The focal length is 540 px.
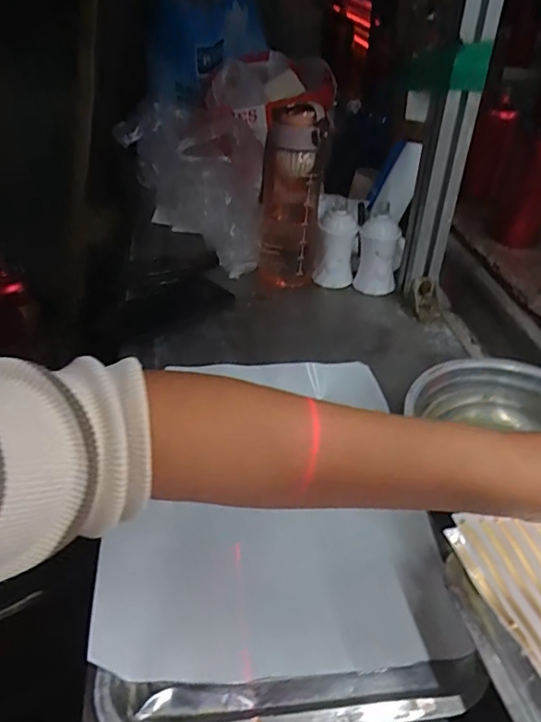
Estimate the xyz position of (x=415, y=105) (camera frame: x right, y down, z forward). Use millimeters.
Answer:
(173, -303, 639)

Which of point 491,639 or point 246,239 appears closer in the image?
point 491,639

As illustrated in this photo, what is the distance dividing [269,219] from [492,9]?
341 millimetres

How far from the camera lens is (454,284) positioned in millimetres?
776

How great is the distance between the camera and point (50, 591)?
58.9 centimetres

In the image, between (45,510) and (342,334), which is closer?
(45,510)

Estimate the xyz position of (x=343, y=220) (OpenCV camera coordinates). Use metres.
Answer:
(0.101, -0.193, 0.735)

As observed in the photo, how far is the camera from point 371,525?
16.11 inches

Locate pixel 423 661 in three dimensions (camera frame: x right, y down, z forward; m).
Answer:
(0.106, 0.208, 0.367)

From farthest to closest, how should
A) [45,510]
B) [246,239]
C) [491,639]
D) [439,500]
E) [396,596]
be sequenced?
[246,239]
[396,596]
[491,639]
[439,500]
[45,510]

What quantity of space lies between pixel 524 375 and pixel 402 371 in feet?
0.47

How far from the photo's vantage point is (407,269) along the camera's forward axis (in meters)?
0.73

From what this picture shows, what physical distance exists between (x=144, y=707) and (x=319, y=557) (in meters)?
0.15

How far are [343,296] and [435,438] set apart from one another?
51.4cm

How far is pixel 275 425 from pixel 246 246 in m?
0.53

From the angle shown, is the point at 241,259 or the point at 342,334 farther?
the point at 241,259

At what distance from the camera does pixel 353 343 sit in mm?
662

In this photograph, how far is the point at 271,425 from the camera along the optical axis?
27.8 centimetres

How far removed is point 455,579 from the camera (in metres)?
0.36

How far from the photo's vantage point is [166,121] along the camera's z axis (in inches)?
34.02

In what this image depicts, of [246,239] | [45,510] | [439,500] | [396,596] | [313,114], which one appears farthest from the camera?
[246,239]

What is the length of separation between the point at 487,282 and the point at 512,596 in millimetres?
474

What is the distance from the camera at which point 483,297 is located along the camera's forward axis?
2.350ft
